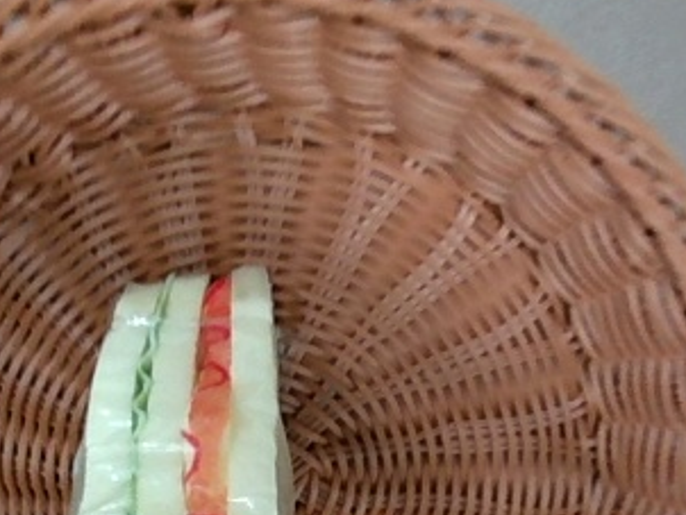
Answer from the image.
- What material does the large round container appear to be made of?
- Woven wicker
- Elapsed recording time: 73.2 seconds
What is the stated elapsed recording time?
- 73.2 seconds
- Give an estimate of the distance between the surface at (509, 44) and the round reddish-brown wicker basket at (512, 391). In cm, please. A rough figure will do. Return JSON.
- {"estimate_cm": 11}
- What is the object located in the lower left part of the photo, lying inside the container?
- A wrapped sandwich
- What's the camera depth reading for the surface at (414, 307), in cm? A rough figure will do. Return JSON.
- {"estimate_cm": 27}
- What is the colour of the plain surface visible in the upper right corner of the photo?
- The surface in the upper right corner is grey.
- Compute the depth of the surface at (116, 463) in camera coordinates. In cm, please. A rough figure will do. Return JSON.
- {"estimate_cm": 21}
